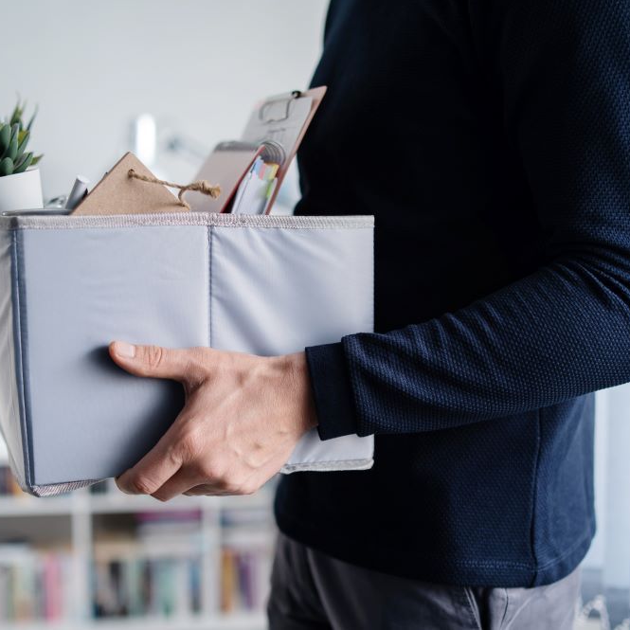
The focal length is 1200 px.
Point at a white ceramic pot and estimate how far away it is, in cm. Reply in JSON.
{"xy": [5, 192], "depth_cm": 100.1}
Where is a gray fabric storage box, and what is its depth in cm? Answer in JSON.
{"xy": [158, 307], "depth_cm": 94.7}
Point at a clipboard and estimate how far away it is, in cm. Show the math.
Position in the image: (283, 126)
Endpoints: (264, 212), (297, 90)
Size in pixels = √((297 − 264)² + (212 − 90)²) = 126 px
Real size ≈ 12.0 cm
Depth = focal length × real size ÷ size in pixels = 1200 × 12.0 ÷ 126 = 114.3 cm
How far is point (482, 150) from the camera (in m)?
1.00
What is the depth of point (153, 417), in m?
0.95
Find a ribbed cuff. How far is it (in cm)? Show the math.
Position in the image: (332, 390)
Endpoints: (324, 345), (339, 436)
Size in pixels = √((339 − 324)² + (436 − 345)²) = 92 px
Real size ≈ 7.3 cm
Depth = focal length × real size ÷ size in pixels = 1200 × 7.3 ÷ 92 = 95.2 cm
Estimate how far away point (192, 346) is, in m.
0.96
